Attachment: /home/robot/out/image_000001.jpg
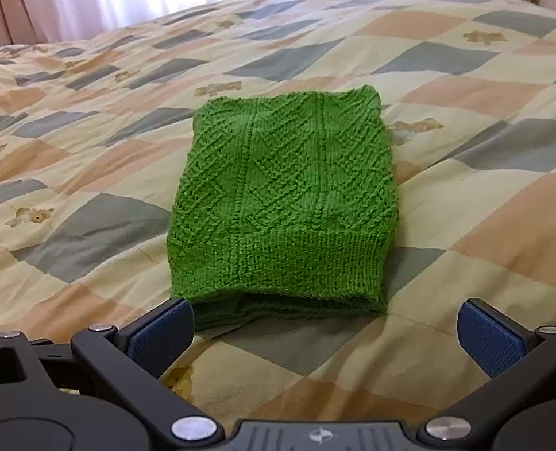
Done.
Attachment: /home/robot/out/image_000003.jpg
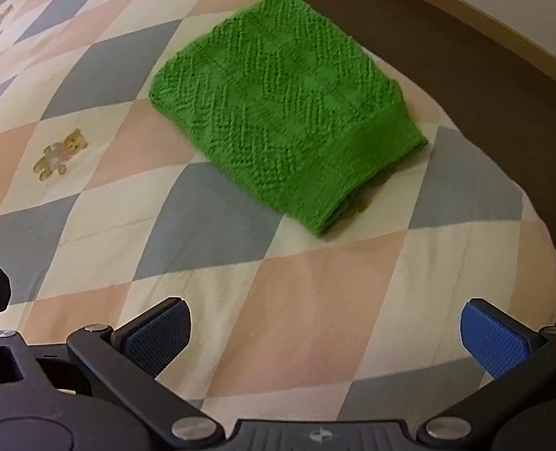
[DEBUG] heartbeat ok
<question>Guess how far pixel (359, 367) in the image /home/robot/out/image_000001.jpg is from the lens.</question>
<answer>Roughly 29.6 cm.</answer>
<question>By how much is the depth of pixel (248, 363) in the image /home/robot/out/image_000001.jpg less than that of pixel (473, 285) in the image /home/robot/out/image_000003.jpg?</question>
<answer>7.0 cm.</answer>
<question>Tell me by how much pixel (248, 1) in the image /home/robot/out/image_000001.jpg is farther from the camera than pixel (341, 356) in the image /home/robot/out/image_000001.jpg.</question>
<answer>Roughly 100.9 cm.</answer>
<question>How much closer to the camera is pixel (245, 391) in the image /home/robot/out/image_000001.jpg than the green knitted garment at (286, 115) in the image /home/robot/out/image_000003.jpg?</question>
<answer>13.4 cm.</answer>
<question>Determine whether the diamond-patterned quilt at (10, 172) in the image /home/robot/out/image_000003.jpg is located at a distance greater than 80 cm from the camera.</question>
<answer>No.</answer>
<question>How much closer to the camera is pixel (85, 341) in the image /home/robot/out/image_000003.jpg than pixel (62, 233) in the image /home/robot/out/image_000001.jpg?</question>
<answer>36.8 cm.</answer>
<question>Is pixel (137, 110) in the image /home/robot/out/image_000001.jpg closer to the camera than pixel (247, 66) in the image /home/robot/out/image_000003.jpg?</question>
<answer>No.</answer>
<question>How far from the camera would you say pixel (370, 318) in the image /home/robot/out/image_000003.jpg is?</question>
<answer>Roughly 36.9 cm.</answer>
